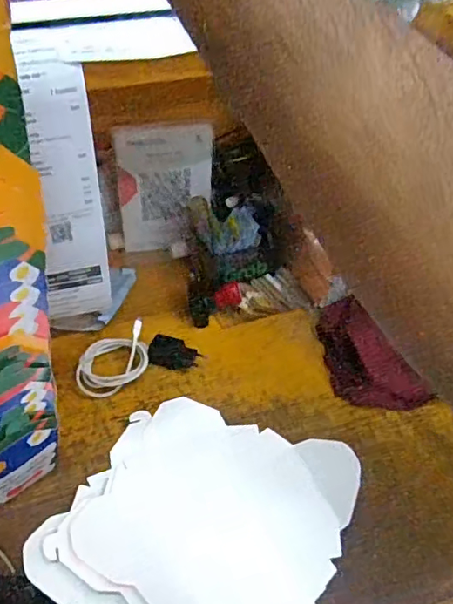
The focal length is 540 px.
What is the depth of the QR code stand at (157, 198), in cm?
83.0
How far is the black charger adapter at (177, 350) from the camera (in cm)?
72.1
